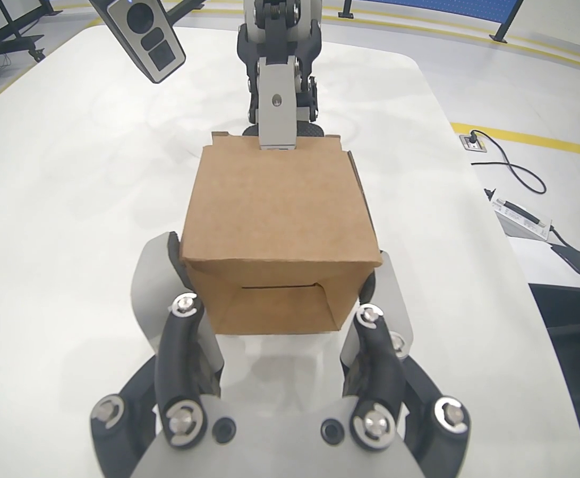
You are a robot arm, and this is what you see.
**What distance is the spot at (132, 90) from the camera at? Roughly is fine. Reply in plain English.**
It's roughly 31 centimeters from the lens.

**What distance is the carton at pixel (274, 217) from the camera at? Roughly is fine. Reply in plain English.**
It's roughly 12 centimeters from the lens.

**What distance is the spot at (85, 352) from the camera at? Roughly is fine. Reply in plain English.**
It's roughly 14 centimeters from the lens.

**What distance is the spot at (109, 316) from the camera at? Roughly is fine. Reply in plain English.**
It's roughly 16 centimeters from the lens.

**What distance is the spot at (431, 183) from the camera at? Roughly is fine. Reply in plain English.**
It's roughly 27 centimeters from the lens.

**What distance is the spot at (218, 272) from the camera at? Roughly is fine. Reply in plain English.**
It's roughly 11 centimeters from the lens.

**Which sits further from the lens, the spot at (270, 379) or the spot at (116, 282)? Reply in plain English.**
The spot at (116, 282) is farther.

